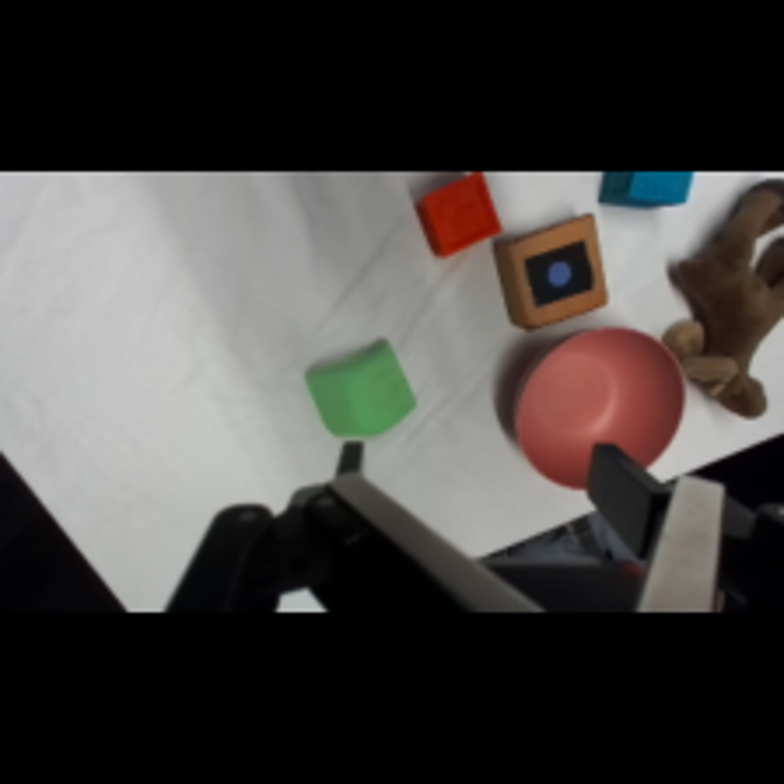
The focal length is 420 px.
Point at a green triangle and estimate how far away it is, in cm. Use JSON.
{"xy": [362, 390], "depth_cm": 42.2}
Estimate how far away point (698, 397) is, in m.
0.501
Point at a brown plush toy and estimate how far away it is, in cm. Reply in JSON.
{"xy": [733, 299], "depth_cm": 42.1}
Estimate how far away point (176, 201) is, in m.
0.396
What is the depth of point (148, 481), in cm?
47.5
